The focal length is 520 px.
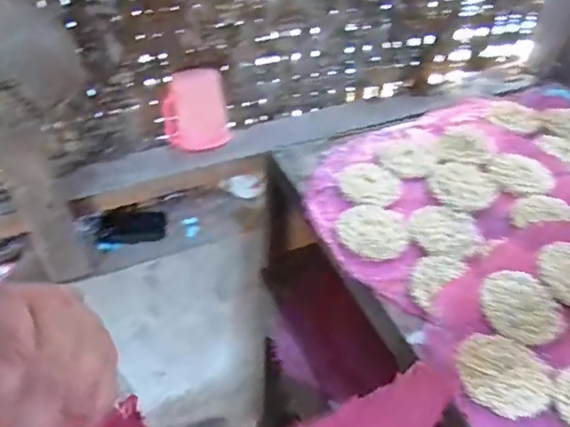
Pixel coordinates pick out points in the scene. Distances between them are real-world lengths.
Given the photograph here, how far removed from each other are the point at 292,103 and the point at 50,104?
1.539 ft

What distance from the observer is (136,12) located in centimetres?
74.7

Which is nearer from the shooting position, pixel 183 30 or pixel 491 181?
pixel 491 181

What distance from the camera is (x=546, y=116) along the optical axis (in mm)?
760

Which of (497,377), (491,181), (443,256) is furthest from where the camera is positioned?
(491,181)

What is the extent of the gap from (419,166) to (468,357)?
0.917ft

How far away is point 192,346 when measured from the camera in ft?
3.303

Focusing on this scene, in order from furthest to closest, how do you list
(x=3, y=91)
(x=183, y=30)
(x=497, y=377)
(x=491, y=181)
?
(x=183, y=30) > (x=491, y=181) > (x=3, y=91) > (x=497, y=377)

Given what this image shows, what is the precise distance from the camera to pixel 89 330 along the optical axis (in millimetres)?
219

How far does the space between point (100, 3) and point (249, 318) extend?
0.627 m

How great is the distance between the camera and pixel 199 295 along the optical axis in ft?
3.169

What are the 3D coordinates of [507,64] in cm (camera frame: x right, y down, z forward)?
(45.6, -30.7, 106.2)

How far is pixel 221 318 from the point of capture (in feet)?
3.344

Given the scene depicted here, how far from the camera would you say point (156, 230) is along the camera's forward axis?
0.857 m

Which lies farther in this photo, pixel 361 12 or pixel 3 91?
pixel 361 12

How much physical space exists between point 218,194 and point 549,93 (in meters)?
0.580

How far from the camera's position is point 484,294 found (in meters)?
0.523

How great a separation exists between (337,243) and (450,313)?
0.447 ft

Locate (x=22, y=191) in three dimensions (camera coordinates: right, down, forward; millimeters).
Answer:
(-336, -28, 658)

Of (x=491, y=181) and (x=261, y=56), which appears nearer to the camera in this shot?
(x=491, y=181)

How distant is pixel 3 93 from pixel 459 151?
0.545m

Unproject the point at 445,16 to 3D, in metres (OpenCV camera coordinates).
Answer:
(0.298, -0.367, 0.961)

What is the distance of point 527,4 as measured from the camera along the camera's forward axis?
100.2 cm
